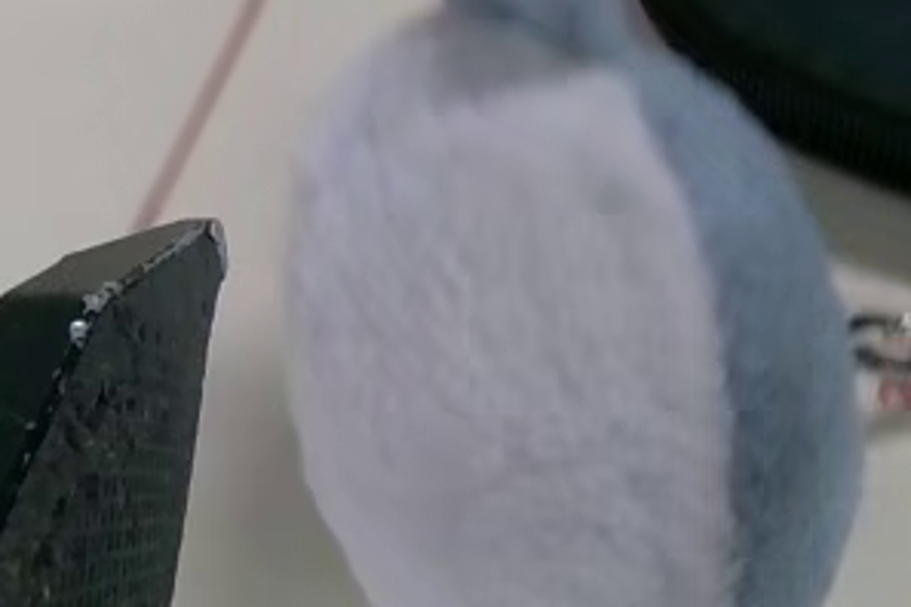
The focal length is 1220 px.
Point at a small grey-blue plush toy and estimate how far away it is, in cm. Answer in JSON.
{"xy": [565, 442], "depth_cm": 11.4}
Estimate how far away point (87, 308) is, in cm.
7.3
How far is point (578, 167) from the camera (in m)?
0.12
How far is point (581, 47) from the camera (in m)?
0.13
